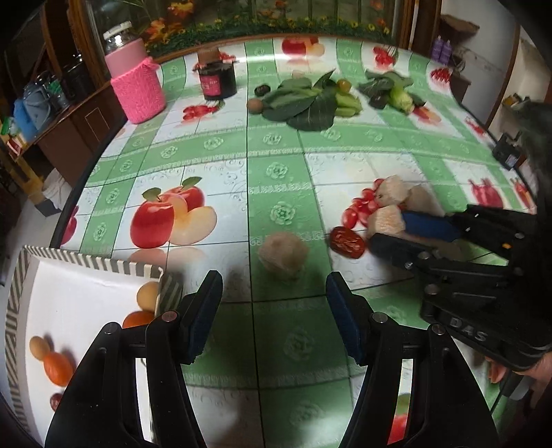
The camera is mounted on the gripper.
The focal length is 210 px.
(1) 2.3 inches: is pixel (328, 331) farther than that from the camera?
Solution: yep
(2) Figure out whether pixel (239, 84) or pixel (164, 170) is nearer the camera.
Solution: pixel (164, 170)
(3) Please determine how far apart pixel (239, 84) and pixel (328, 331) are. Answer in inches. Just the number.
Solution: 15.7
